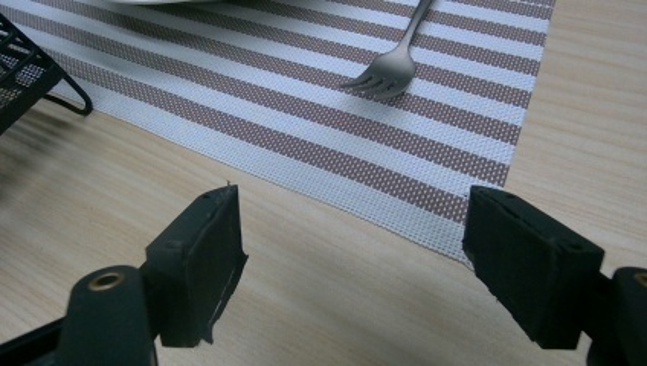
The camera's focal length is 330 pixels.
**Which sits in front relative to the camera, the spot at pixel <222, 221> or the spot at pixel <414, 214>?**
the spot at pixel <222, 221>

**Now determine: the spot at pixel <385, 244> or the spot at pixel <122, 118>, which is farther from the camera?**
the spot at pixel <122, 118>

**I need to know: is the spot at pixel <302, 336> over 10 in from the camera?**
no

